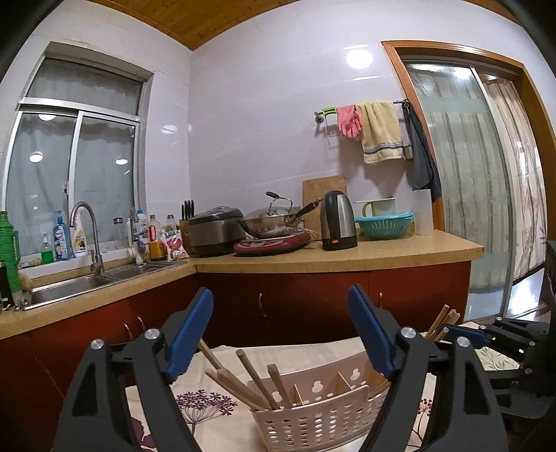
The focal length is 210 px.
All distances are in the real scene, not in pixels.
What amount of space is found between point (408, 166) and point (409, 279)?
0.750m

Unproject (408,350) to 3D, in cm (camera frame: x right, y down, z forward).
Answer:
(5.5, 5.0, 6.9)

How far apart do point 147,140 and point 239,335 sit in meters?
1.442

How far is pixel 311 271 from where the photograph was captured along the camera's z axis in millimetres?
693

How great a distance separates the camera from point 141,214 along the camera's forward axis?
1.174 m

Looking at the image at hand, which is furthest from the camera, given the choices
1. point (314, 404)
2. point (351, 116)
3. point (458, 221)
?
point (458, 221)

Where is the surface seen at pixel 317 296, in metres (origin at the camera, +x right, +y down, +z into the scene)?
(0.131, 0.212, 0.697)

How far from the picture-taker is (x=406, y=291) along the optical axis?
58.4cm

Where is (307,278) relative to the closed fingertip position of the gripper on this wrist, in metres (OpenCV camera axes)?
(0.094, 0.115, 0.579)

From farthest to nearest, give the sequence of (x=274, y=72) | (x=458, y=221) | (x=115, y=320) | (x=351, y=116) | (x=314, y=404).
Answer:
1. (x=274, y=72)
2. (x=458, y=221)
3. (x=351, y=116)
4. (x=115, y=320)
5. (x=314, y=404)

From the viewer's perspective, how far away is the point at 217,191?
5.018 ft

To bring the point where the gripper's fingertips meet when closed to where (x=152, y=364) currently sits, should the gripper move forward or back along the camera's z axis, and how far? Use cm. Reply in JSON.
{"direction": "back", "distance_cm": 6.9}

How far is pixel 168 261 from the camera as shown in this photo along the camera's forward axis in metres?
1.047

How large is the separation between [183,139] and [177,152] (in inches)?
6.27

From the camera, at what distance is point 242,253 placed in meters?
0.953

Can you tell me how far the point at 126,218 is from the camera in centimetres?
114.5

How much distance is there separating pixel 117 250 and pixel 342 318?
126.8 centimetres

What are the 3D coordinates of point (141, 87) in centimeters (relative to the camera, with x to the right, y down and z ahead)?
(-119.4, -127.3, 122.9)

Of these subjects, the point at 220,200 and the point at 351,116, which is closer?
the point at 351,116

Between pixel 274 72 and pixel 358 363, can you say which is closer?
pixel 358 363

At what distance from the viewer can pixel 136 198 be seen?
1.279 m

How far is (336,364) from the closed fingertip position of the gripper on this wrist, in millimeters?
199

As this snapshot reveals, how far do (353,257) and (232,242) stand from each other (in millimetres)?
647

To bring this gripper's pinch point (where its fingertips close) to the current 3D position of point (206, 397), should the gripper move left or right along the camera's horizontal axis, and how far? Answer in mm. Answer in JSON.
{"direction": "left", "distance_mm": 158}

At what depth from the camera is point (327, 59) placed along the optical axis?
3.524 feet

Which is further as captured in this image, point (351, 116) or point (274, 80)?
point (274, 80)

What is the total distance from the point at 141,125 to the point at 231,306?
1.488 meters
